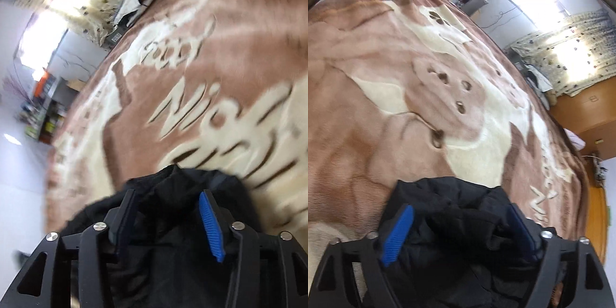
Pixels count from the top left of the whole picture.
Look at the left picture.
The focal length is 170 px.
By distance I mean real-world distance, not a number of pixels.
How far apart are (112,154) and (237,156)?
35.5 cm

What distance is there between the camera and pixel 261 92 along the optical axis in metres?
0.198

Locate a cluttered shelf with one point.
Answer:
(44, 116)

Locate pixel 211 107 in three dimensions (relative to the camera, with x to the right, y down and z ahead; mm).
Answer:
(97, -80, 268)

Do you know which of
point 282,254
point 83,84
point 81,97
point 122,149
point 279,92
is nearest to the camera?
point 282,254

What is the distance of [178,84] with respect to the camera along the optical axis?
34.8cm

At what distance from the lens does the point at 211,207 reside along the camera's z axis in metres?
0.091

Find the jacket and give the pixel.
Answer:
(169, 241)

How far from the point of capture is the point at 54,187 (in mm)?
855

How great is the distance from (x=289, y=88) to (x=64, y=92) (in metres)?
1.939

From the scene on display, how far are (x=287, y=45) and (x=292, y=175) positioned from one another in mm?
210

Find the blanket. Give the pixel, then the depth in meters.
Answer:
[250, 91], 0.211 meters

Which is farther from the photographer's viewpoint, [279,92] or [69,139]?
[69,139]

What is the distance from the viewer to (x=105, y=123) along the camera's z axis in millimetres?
560

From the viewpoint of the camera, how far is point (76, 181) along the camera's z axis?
2.084 ft

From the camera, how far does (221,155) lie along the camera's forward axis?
0.773 feet

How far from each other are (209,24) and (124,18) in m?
1.272

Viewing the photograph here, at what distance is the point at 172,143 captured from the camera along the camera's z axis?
323 mm

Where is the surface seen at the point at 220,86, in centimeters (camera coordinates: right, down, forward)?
(11.4, -11.7, 25.7)

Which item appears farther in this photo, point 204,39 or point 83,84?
point 83,84
